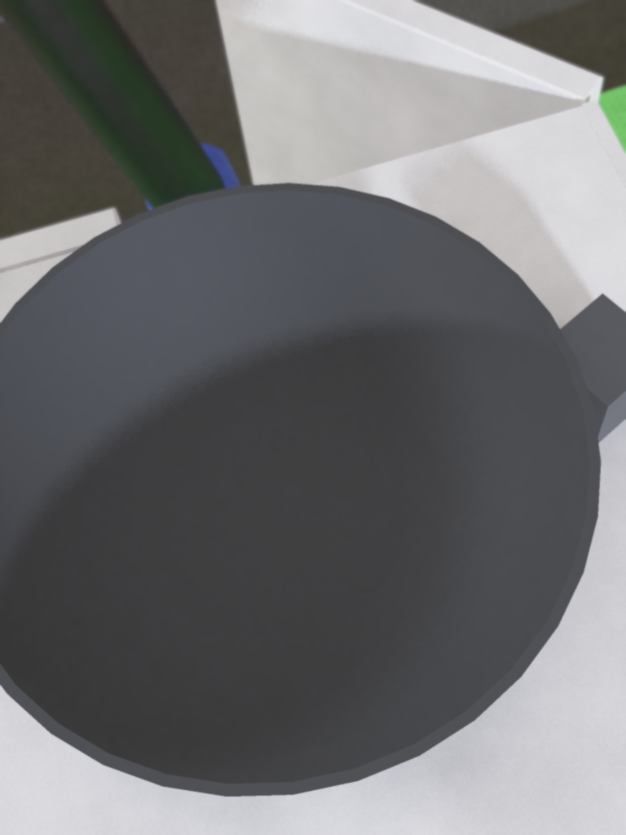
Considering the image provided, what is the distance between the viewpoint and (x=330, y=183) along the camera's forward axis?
0.41m

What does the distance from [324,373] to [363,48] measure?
0.559ft

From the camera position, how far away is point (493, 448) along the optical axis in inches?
13.37

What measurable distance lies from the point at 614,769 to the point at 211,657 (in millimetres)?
118

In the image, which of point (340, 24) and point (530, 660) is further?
point (340, 24)

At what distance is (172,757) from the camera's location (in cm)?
28.6

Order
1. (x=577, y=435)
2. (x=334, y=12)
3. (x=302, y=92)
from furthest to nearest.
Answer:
(x=302, y=92) > (x=334, y=12) > (x=577, y=435)

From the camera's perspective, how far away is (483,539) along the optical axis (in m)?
0.33

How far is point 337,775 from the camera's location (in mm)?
271

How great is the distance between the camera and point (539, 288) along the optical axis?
15.18 inches

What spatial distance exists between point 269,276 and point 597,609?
5.71 inches

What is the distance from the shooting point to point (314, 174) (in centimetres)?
57.2

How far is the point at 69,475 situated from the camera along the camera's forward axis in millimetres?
350

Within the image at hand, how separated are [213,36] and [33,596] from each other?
3.573 ft

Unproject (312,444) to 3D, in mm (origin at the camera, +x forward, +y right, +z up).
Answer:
(362, 0, -8)

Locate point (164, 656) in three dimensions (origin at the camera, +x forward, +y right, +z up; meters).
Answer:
(0.329, -0.043, -0.069)

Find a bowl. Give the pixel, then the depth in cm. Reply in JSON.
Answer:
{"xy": [283, 488], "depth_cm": 35.6}

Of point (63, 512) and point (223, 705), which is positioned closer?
point (223, 705)
